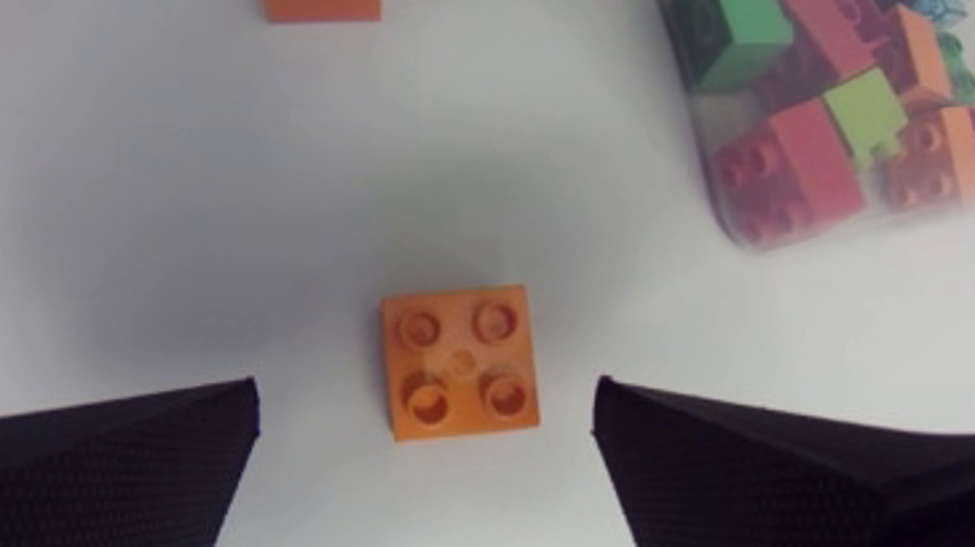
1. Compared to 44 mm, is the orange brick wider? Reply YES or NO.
NO
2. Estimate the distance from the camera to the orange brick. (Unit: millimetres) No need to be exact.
Depth: 126 mm.
